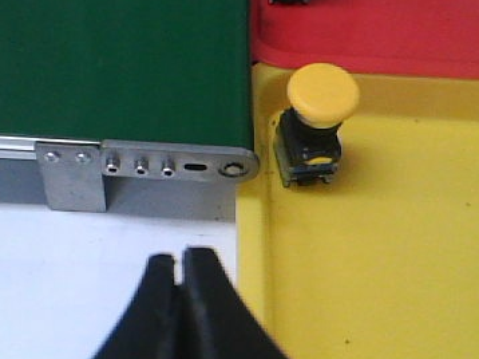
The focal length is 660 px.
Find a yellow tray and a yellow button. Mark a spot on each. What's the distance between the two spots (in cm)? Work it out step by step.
Yellow tray: at (432, 284), depth: about 36.1 cm
Yellow button: at (323, 91), depth: about 34.3 cm
Offset in the image plane: about 12.2 cm
Depth offset = 36.1 - 34.3 = 1.8 cm
Total distance = sqrt(offset in the image plane^2 + depth offset^2) = sqrt(12.2^2 + 1.8^2) = 12.3 cm
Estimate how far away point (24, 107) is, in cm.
33.9
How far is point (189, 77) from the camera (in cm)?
35.5
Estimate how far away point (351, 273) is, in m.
0.363
